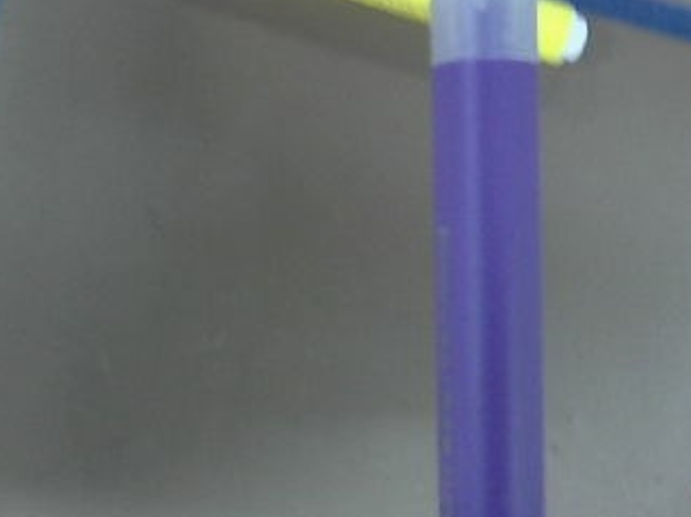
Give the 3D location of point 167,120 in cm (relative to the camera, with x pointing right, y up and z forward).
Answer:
(-5.4, 4.2, 31.0)

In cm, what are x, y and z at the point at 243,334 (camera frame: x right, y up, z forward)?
(-3.2, -2.4, 31.6)

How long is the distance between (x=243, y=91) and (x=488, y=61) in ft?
0.577

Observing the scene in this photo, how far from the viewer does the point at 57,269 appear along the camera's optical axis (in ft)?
1.020

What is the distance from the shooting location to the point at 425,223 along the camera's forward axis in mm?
317

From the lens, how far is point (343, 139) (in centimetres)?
31.3

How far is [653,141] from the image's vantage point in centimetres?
31.9

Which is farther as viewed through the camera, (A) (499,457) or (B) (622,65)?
(B) (622,65)

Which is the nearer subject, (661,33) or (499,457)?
(499,457)

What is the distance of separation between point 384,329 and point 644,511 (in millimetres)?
107

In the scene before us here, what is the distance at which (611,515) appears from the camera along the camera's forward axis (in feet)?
1.073

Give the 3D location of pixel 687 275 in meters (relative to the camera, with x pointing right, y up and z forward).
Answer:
(0.112, -0.006, 0.323)

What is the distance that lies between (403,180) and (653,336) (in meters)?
0.097

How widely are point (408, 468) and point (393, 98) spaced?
0.118 metres

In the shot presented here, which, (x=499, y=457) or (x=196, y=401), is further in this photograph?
(x=196, y=401)

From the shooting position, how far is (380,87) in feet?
1.028

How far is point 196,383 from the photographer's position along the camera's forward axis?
1.037 ft

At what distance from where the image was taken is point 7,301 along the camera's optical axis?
0.311 meters

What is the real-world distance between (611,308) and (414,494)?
0.289 feet

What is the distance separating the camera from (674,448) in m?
0.327
